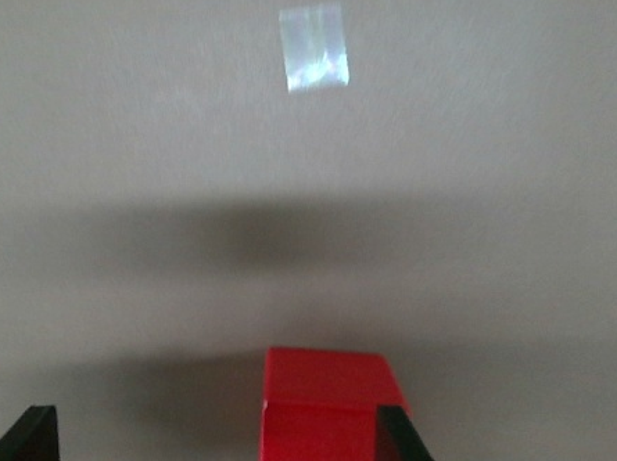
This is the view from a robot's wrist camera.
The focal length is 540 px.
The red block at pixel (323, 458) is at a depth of 6.9 inches.
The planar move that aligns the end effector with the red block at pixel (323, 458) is 1.3 inches right and 0.7 inches down.
